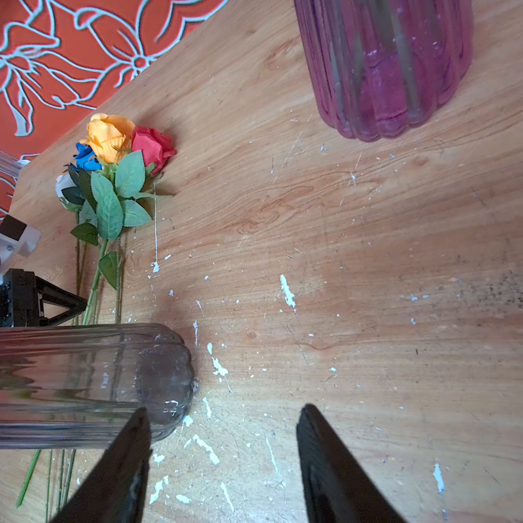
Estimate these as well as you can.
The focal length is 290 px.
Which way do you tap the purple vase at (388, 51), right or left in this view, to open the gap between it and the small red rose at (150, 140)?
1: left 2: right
2

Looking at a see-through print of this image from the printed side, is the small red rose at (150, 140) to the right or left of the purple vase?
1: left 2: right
1

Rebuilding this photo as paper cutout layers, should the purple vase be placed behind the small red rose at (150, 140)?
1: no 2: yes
1

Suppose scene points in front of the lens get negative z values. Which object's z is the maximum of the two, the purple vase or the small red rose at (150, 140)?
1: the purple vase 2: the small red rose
1

